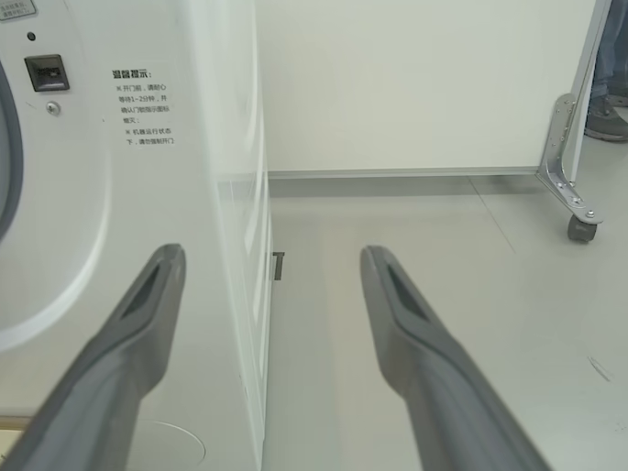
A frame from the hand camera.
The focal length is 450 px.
depth from camera for the spot at pixel (442, 112)
[centimeters]
Its depth is about 83.0cm.
What's the camera depth reading for the spot at pixel (293, 47), in centimeters?
73.8cm from the camera.
Tell me which of the spot at pixel (123, 255) and the spot at pixel (133, 60) sits nearer to the lens.
The closer one is the spot at pixel (133, 60).
Roughly how far is the spot at pixel (64, 280) from the spot at pixel (525, 60) in the actual scene, in centimeters?
My estimate is 78.2cm.
what is distance of the spot at pixel (154, 208) to the camera
[centimeters]
I'd say 26.0cm.
the camera and the spot at pixel (525, 60) more than 100cm apart? True or false?
False
what's the real distance the spot at pixel (442, 112) to the spot at pixel (133, 60)
[centimeters]
The distance is about 70.8cm.
